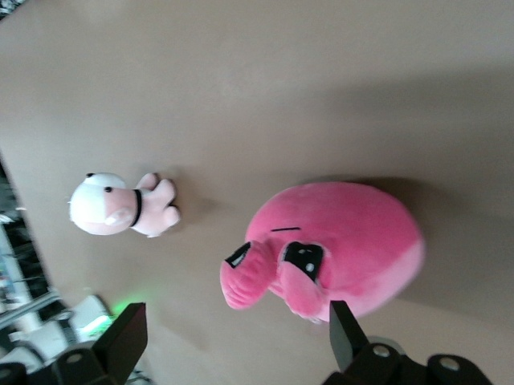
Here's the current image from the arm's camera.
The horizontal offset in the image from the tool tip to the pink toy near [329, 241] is 7.2 cm to the right.
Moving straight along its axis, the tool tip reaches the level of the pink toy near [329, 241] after 10.0 cm.
